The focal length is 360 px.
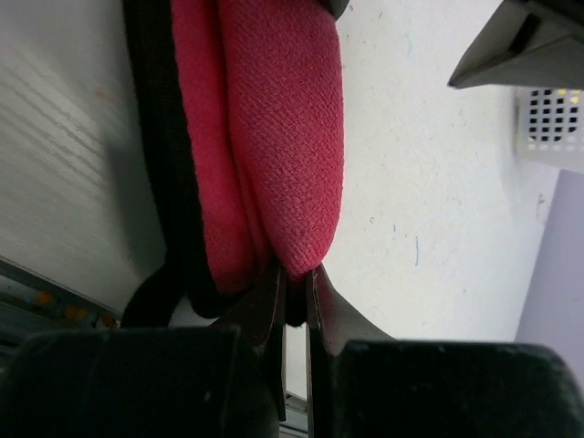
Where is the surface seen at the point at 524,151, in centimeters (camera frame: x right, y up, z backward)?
(28.3, 9.3, -44.7)

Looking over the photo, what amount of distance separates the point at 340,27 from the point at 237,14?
0.096m

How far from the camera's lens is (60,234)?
109 mm

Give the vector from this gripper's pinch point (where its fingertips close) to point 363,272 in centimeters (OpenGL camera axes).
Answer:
(4.3, -1.3, -8.6)

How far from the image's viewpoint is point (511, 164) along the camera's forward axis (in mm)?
453

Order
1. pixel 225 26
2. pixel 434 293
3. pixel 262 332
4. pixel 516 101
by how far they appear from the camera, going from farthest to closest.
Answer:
pixel 516 101
pixel 434 293
pixel 225 26
pixel 262 332

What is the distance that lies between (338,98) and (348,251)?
110 millimetres

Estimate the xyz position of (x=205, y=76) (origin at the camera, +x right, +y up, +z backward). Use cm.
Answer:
(-3.1, 4.9, -11.7)

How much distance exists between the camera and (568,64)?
0.079m

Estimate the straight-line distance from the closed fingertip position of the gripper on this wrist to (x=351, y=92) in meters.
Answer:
0.111

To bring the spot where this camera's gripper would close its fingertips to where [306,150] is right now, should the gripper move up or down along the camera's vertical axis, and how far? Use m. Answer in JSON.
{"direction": "up", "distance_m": 0.043}

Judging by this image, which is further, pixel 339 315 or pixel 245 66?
pixel 245 66

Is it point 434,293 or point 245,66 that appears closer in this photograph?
point 245,66

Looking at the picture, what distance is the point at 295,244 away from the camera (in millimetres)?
124

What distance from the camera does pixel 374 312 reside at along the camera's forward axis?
25.2 centimetres

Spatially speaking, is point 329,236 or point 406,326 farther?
point 406,326

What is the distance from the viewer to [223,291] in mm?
130

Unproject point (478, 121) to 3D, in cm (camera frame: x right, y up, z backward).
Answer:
(17.8, 10.2, -35.4)

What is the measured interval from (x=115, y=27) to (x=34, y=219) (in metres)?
0.064

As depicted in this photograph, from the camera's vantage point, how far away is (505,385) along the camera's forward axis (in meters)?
0.031

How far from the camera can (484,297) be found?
0.441 m

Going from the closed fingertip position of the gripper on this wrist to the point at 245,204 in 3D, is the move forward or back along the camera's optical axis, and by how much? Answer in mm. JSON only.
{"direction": "back", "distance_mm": 20}

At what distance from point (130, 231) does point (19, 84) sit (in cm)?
5.2

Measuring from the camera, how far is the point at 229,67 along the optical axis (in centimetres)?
11.5

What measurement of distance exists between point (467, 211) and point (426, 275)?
9.9 cm

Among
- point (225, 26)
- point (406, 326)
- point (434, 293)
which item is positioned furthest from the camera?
point (434, 293)

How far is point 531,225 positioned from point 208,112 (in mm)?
624
